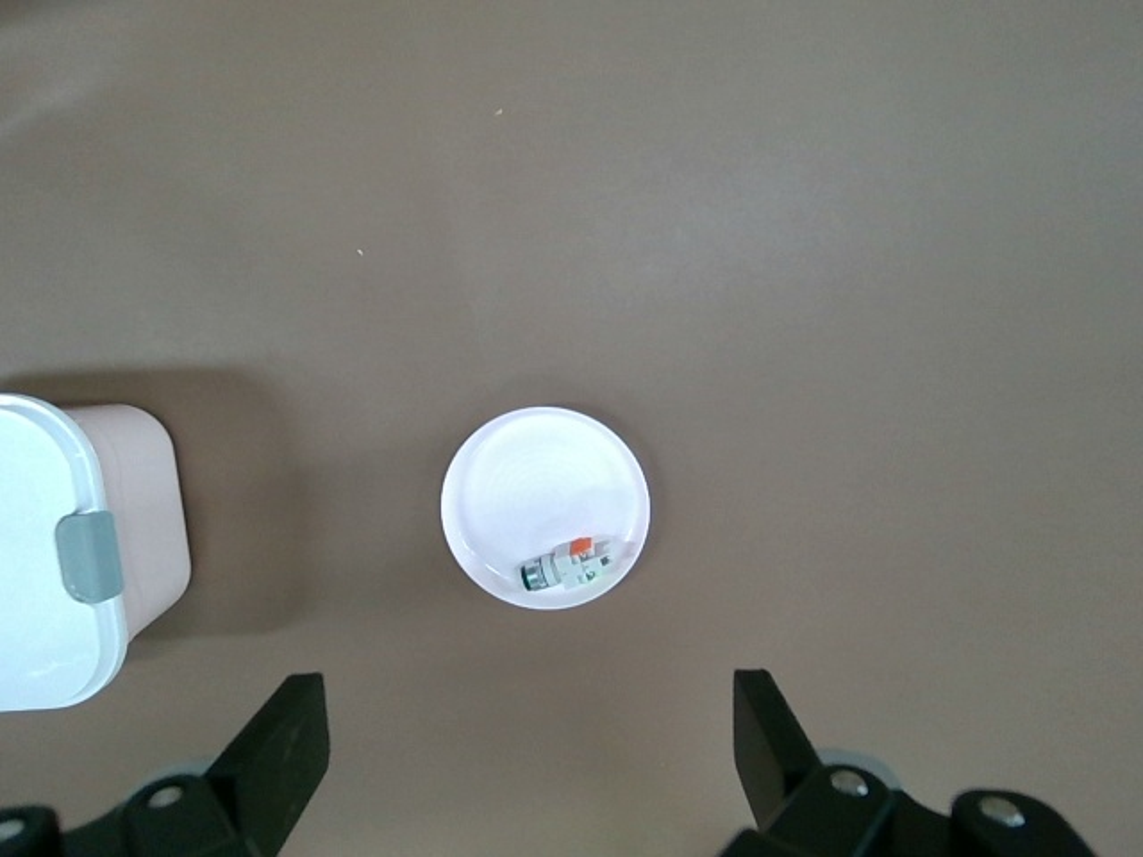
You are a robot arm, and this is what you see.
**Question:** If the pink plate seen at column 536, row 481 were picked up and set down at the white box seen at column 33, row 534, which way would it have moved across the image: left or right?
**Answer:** left

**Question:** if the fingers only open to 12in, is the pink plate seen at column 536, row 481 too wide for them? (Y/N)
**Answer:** N

